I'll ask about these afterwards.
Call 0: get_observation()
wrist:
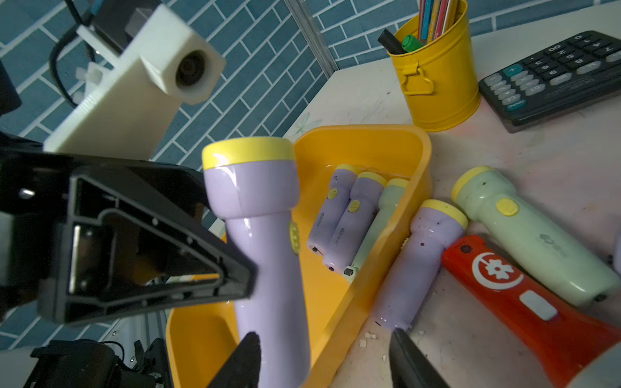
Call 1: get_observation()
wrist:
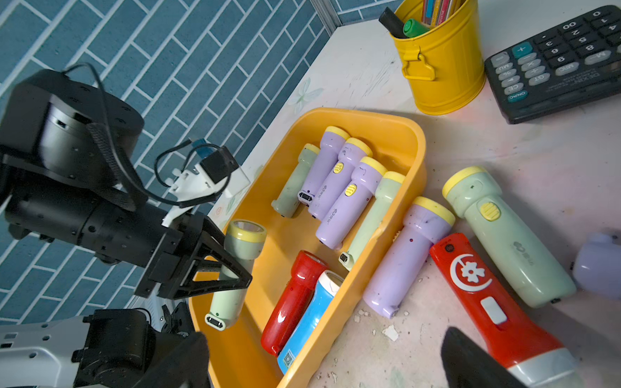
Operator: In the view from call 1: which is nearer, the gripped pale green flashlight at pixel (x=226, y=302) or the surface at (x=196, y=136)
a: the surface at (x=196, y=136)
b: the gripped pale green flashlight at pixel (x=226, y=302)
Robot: b
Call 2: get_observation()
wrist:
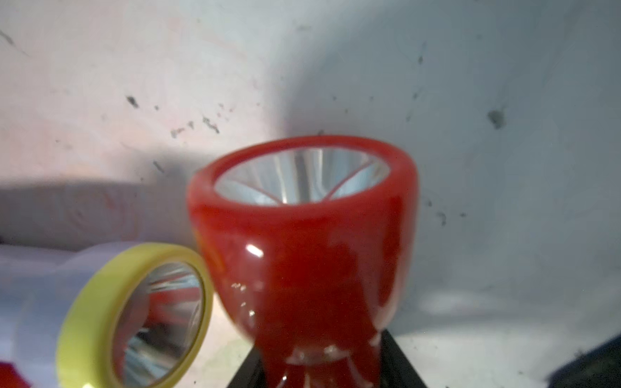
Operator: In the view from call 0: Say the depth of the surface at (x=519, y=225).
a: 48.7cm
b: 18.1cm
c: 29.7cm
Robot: b
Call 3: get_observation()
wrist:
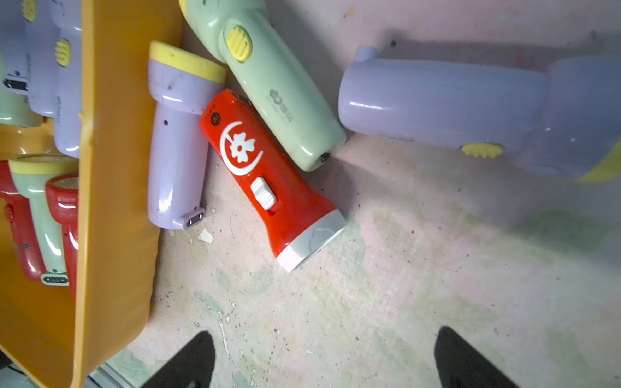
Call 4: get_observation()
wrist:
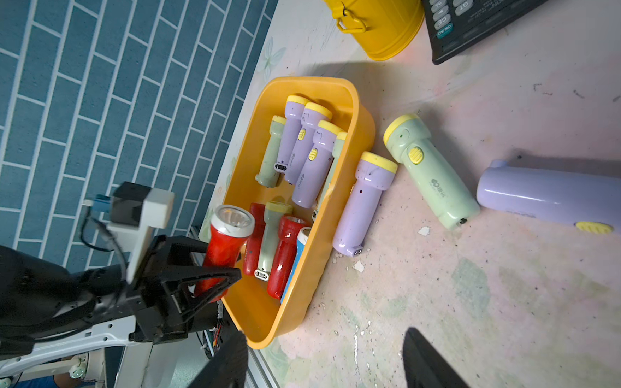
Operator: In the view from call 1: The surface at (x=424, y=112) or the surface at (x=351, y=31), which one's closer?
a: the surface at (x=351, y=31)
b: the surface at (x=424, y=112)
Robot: b
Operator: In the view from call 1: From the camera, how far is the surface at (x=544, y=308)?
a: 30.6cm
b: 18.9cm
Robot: b
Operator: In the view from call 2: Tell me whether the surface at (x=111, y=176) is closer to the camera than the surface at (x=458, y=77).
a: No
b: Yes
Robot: a
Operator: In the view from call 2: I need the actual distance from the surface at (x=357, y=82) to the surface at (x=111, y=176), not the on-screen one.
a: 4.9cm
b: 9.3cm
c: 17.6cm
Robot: b
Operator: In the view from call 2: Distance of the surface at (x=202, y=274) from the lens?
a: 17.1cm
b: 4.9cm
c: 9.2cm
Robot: c
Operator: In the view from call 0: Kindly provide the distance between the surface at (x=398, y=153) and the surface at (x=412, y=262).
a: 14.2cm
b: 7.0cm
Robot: a
